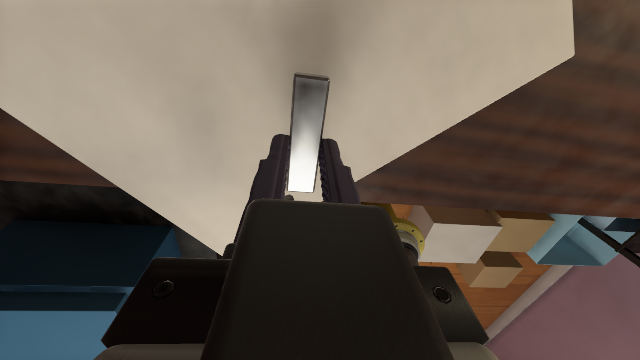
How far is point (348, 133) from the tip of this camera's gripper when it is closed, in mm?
64

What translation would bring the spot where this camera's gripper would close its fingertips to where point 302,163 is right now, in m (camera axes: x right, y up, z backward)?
(-0.002, -0.011, -0.001)

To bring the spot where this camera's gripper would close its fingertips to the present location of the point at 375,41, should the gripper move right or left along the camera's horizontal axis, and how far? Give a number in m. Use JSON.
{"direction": "right", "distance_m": 0.052}

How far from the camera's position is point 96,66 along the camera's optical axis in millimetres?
174

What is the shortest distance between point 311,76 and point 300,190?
0.082 meters

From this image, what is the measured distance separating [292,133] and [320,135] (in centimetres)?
1.9

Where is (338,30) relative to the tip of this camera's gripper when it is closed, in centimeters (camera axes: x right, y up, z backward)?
(2.4, 8.5, -0.4)

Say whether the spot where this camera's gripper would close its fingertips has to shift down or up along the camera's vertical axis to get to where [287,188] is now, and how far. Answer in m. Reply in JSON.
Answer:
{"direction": "down", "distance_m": 0.030}

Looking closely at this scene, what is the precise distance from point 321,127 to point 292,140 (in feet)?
0.070

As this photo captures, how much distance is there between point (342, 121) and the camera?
0.686ft

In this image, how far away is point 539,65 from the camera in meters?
0.193

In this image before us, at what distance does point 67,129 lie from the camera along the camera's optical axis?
19.8 centimetres

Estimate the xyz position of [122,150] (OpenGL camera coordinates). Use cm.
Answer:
(-17.7, 2.6, -21.1)

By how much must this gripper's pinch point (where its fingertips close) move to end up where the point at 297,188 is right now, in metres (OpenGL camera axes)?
(-0.006, -0.030, -0.013)

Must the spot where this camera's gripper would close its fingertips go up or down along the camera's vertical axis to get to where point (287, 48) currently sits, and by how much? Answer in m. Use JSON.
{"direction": "up", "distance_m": 0.075}

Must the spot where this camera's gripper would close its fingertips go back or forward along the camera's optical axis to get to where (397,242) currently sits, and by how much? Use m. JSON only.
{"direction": "back", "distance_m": 0.122}

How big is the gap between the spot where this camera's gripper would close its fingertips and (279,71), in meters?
0.067

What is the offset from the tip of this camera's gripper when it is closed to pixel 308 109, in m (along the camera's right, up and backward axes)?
(0.004, 0.021, 0.020)

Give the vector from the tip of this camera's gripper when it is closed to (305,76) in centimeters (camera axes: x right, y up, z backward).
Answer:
(0.2, 3.7, 3.0)

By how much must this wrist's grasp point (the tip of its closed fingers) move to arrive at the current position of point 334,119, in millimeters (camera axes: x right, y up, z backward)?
(24, 30, -41)
